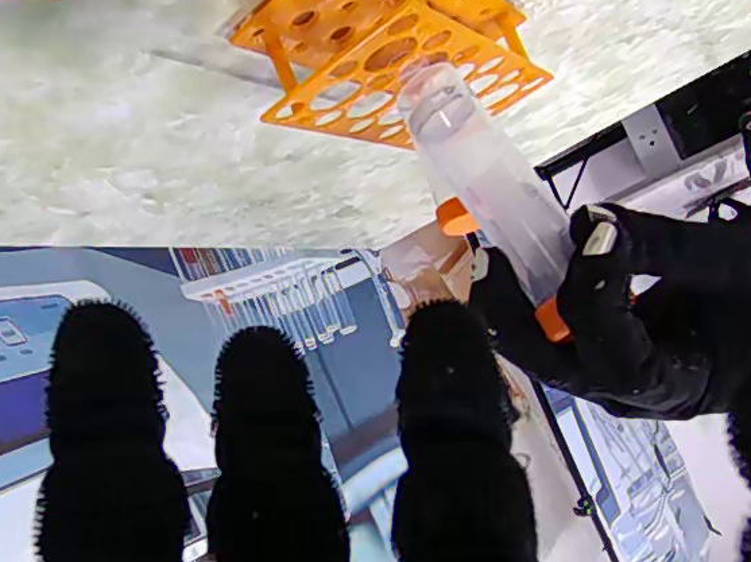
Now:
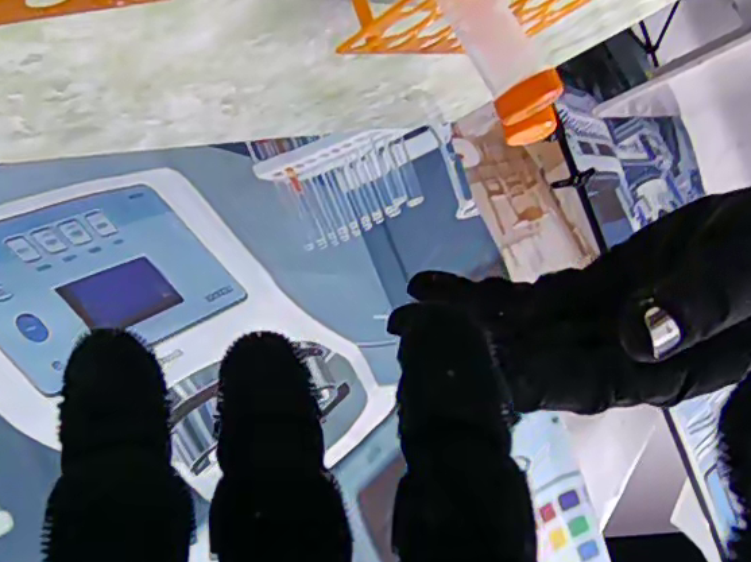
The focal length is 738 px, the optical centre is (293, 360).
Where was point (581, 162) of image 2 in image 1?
hidden
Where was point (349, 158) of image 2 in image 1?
[282, 284]
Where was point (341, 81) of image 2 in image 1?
[271, 186]
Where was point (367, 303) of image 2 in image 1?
hidden
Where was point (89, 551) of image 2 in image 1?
on the gripper
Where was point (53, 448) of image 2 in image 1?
out of view
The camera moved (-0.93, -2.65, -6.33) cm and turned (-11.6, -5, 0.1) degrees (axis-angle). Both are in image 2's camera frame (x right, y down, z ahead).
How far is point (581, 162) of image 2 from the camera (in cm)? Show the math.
Same point in image 1: hidden, so can't triangulate
Depth by eye ≈ 161.1 cm
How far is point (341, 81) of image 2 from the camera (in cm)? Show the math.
Same point in image 1: (271, 186)
Lens distortion: small
With the camera's turn undone = (271, 186) rotated by (11.6, 5, -0.1) degrees = (336, 18)
Parallax in y = 18 − 81 = -63 px
Pixels from centre = 18 − 360 = -342 px
Depth = (focal length × move down − pixels from centre × move ahead) / parallax = (738 × (-2.65) − (-342) × (-6.33)) / (-63) = (-1955.7 − 2164.86) / (-63) = -4120.56 / (-63) = 65.4 cm
